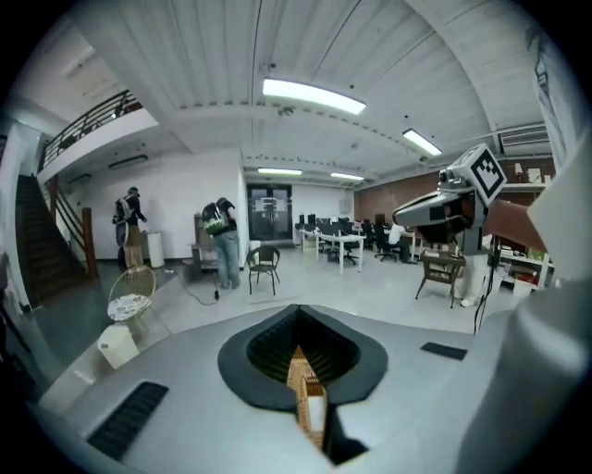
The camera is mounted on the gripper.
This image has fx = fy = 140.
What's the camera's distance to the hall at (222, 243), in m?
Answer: 2.03
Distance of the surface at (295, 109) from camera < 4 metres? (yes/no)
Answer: Yes.
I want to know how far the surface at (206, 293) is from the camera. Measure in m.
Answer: 1.96
